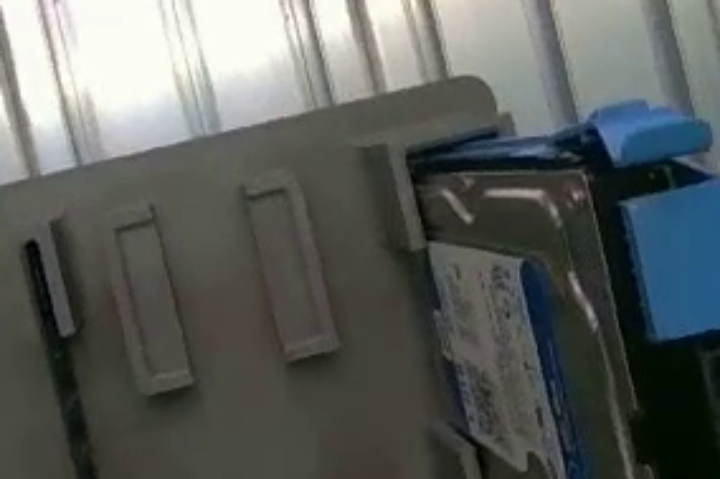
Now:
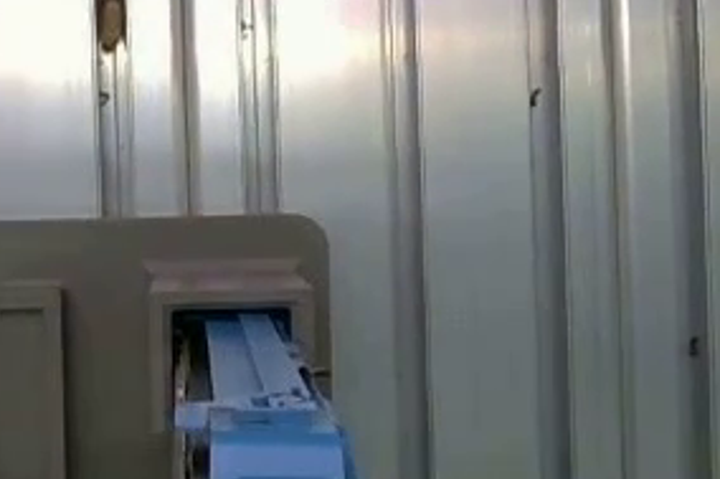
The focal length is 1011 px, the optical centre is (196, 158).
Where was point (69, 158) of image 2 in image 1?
[273, 71]
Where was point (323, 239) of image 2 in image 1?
[489, 91]
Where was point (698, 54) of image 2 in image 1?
out of view
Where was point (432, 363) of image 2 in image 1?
hidden
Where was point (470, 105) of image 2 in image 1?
out of view
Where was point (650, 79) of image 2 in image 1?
out of view
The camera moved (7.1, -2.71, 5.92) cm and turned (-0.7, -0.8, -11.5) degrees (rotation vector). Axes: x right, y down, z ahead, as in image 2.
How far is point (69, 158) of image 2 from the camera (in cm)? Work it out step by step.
Match in image 1: (273, 71)
Lens distortion: small
Corrected for the turn = (273, 71) rotated by (0.7, 0.8, 11.5) degrees = (304, 77)
Parallax in x = 304 - 69 = 235 px
Pixels from centre = 304 - 196 = 108 px
Depth = (focal length · move right - pixels from centre · move ahead) / parallax = (1011 · 7.1 - 108 · 5.92) / 235 = (7178.1 - 639.36) / 235 = 6538.74 / 235 = 27.8 cm
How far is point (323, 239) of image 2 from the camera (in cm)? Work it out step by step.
Match in image 1: (489, 91)
Lens distortion: small
Corrected for the turn = (489, 91) rotated by (0.7, 0.8, 11.5) degrees = (513, 140)
Parallax in x = 513 - 323 = 190 px
Pixels from centre = 513 - 196 = 317 px
Depth = (focal length · move right - pixels from centre · move ahead) / parallax = (1011 · 7.1 - 317 · 5.92) / 190 = (7178.1 - 1876.64) / 190 = 5301.46 / 190 = 27.9 cm
